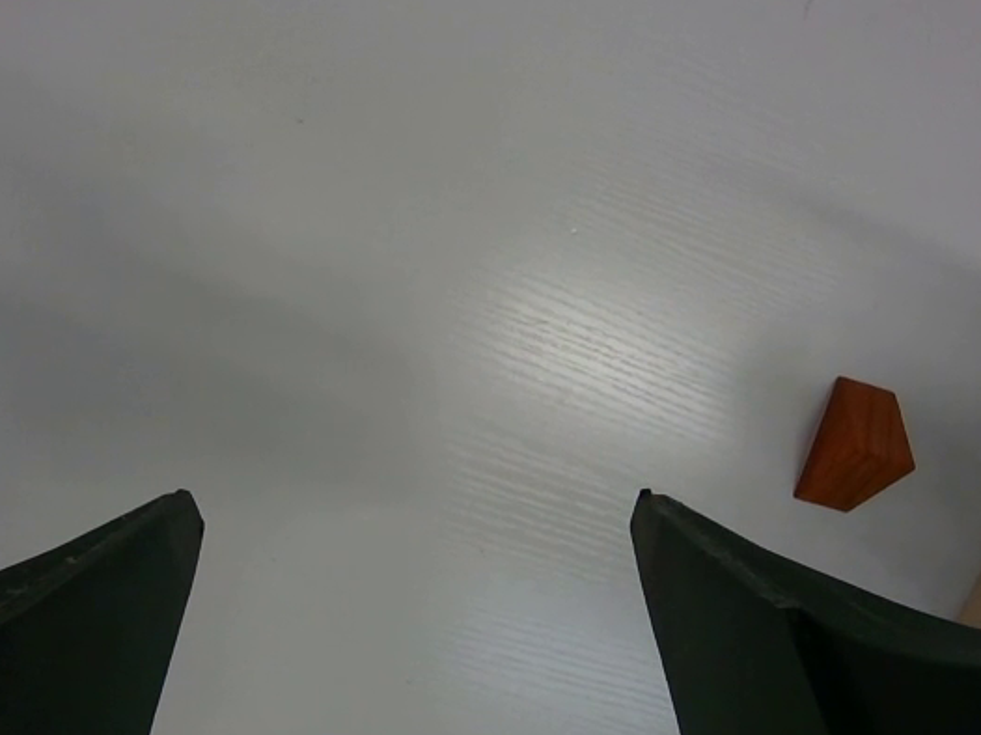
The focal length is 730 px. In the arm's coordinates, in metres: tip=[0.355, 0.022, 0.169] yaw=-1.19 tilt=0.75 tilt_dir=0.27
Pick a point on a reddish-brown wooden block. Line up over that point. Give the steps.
Reddish-brown wooden block: pixel (858, 457)
Spot straight below the gripper: (389, 414)
Gap right in the image ≈ 0.196 m
Gap up in the image ≈ -0.020 m
Image right, in the arm's axes = (cos(yaw), sin(yaw)) = (cos(-1.19), sin(-1.19)) = (0.372, -0.928)
Image up, in the arm's axes = (-sin(yaw), cos(yaw)) = (0.928, 0.372)
Move = gap right · image right + gap up · image up = 0.196 · (0.372, -0.928) + (-0.020) · (0.928, 0.372) = (0.054, -0.189) m
Target = tip + move = (0.355, 0.022) + (0.054, -0.189) = (0.409, -0.167) m
Distance to move = √(0.054² + (-0.189)²) = 0.197 m
Lined up before the move (within 0.02 m)? 0.197 ≥ 0.02, so no
